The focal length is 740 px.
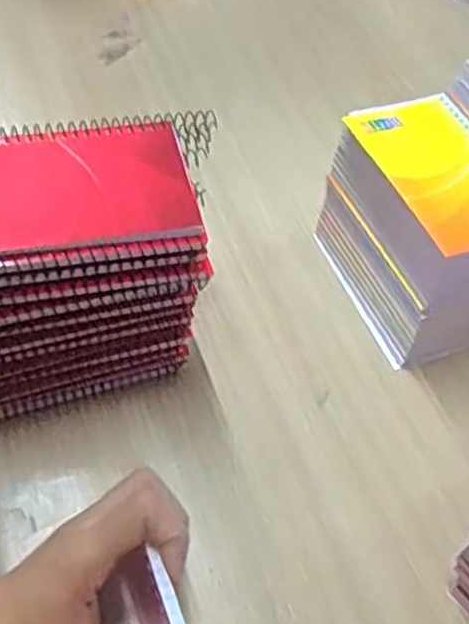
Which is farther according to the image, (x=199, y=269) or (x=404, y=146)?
(x=404, y=146)

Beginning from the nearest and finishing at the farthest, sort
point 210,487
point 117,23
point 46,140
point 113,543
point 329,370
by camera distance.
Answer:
1. point 113,543
2. point 46,140
3. point 210,487
4. point 329,370
5. point 117,23

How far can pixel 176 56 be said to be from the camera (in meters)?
0.75

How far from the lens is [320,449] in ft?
1.62

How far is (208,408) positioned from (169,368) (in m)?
0.04

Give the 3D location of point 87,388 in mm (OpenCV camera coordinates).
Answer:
(-95, 49, 475)

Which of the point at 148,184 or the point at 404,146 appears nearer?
the point at 148,184

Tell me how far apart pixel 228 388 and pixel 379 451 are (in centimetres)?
10.8

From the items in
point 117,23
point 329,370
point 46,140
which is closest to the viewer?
point 46,140

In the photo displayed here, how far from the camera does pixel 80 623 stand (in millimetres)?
346

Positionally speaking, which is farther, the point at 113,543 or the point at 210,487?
the point at 210,487

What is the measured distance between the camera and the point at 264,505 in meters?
0.46

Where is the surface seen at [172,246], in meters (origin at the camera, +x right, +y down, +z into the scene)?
(-0.033, -0.034, 0.383)

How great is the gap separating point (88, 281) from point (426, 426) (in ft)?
0.85

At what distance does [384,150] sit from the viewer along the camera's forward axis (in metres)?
0.50

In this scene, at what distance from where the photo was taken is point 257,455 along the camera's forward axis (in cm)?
48.1

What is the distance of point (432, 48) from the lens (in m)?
0.79

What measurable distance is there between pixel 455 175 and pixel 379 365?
5.63 inches

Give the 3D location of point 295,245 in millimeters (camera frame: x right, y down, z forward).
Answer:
(47, -52, 573)

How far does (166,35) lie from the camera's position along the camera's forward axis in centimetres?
75.0

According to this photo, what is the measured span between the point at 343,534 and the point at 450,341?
16.4 cm

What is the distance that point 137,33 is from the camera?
73.7 centimetres

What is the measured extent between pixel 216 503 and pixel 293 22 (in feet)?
1.84
